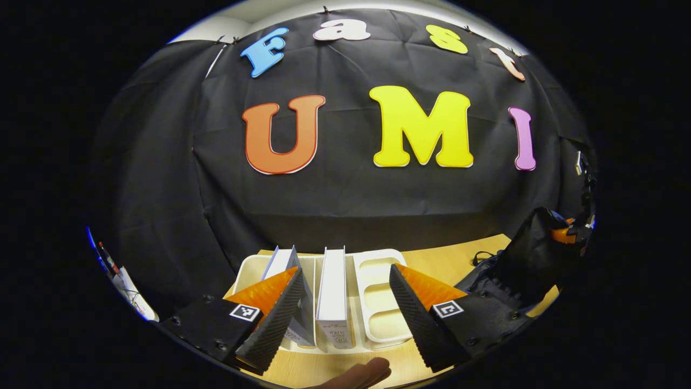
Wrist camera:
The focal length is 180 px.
Operator: Can you tell me whether the bookshelf seen at (378, 286) or pixel (261, 202) is closer to the camera?
Robot: The nearer one is the bookshelf seen at (378, 286).
Operator: Assess if pixel (424, 194) is at a larger distance from the camera than pixel (377, 246). Return a boolean.
Robot: false
Operator: What is the distance between the camera and pixel (329, 255)? Use cm.
Robot: That's 24.9 centimeters.
Operator: Work out how far pixel (360, 190) is from the camera's viewpoint. Use cm.
Robot: Somewhere near 50.7 centimeters.
Operator: Is pixel (406, 242) nearer than 34 centimeters to the camera or not? Return a boolean.
Robot: false
Operator: Along the viewing direction, how far away is pixel (282, 301)? Use cm.
Robot: Pixel (282, 301) sits about 8.3 centimeters away.
Operator: Estimate, in the real 3D scene, the distance from pixel (406, 242) to the bookshelf seen at (378, 286). Use cm.
Robot: Best guess: 33.6 centimeters.
